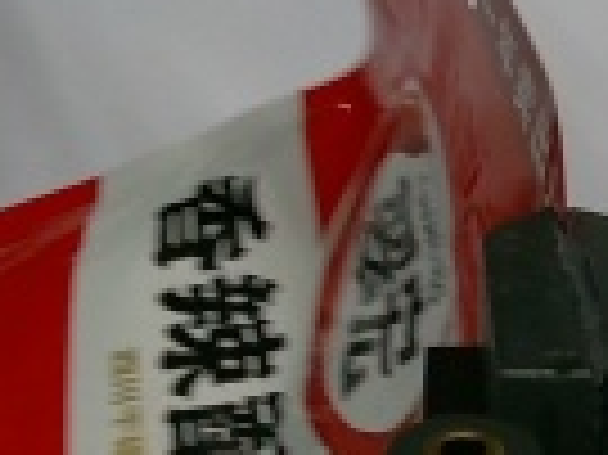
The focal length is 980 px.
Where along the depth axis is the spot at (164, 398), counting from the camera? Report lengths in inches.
8.4 inches.
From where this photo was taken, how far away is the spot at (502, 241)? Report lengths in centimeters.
11.7 centimeters.
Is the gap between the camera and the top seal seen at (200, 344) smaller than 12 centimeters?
No.
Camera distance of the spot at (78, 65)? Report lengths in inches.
13.1 inches.
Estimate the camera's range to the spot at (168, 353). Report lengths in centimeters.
21.8 centimeters.
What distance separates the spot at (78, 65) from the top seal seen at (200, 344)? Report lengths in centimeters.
14.8 centimeters.
